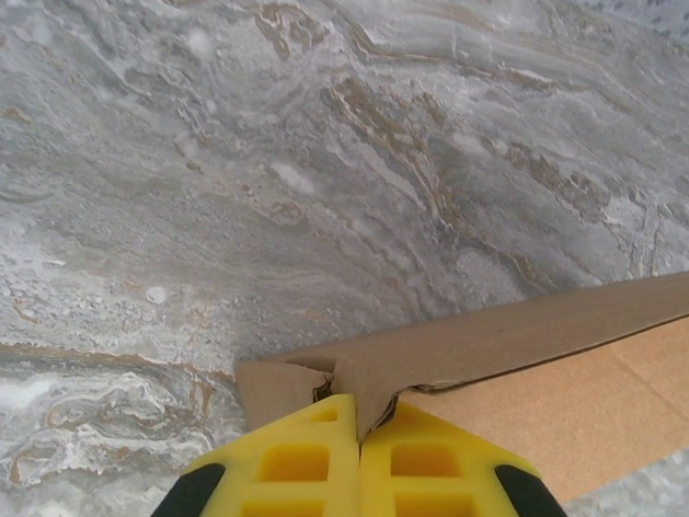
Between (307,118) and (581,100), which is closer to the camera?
(307,118)

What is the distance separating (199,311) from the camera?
0.254 meters

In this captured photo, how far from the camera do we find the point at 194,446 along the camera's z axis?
23.7 cm

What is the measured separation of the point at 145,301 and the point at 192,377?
5.1 centimetres

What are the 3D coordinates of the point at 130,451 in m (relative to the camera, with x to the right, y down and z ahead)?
(-0.113, 0.102, 0.226)

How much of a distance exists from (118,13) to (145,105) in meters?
0.065

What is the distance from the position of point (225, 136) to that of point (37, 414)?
18.8cm

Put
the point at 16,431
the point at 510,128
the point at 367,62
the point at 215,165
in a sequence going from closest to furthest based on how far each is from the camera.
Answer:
the point at 16,431, the point at 215,165, the point at 367,62, the point at 510,128

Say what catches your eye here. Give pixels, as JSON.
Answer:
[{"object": "paper box", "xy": [523, 336]}]

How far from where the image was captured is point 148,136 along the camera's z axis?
0.871 ft

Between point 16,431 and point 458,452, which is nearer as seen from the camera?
point 458,452

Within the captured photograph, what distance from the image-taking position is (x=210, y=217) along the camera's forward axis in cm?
26.8

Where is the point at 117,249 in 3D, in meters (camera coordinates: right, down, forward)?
(-0.129, -0.005, 0.246)

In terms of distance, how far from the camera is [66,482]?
0.703ft

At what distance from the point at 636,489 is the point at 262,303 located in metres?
0.332

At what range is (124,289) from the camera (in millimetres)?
243

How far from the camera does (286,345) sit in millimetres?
267

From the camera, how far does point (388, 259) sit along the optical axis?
304 mm
